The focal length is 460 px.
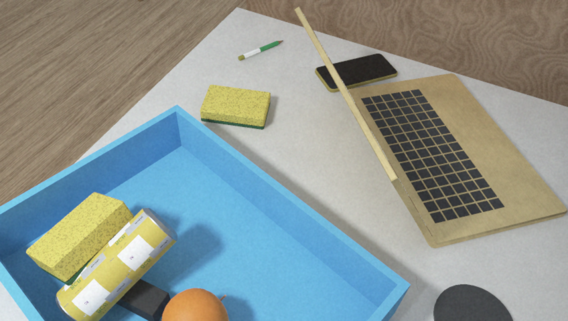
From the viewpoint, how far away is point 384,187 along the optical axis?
684 millimetres

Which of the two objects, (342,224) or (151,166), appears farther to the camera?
(151,166)

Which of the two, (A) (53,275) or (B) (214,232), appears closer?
(A) (53,275)

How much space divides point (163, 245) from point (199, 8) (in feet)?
5.960

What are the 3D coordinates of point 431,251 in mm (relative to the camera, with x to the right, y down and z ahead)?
(197, 121, 617)

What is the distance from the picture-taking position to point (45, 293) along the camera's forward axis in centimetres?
54.7

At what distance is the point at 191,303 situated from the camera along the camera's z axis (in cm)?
47.4

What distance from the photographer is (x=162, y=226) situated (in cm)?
50.1

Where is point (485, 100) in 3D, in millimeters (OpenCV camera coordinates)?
(361, -107, 829)

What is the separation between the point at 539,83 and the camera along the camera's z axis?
35.05 inches

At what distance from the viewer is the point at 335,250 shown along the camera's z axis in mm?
555

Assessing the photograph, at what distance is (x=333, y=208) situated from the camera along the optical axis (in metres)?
0.655

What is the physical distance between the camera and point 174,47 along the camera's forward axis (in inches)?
75.30

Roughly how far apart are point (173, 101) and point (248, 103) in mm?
132

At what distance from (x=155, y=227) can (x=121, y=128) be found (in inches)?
11.55

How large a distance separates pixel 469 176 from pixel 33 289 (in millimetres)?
607

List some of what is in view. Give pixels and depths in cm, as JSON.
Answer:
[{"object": "phone", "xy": [358, 71], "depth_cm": 85.1}, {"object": "can", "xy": [116, 267], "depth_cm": 48.7}, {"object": "sponge", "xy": [236, 107], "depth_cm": 74.6}]
